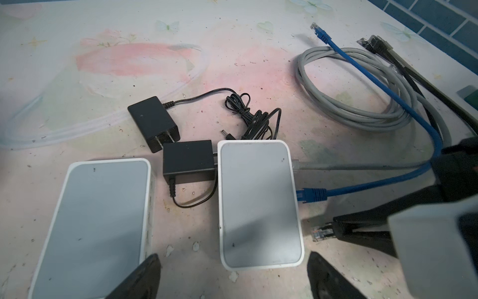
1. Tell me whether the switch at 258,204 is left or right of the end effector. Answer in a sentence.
To center on the switch at 258,204, the arm must translate right.
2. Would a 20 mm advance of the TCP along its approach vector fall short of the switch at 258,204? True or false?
true
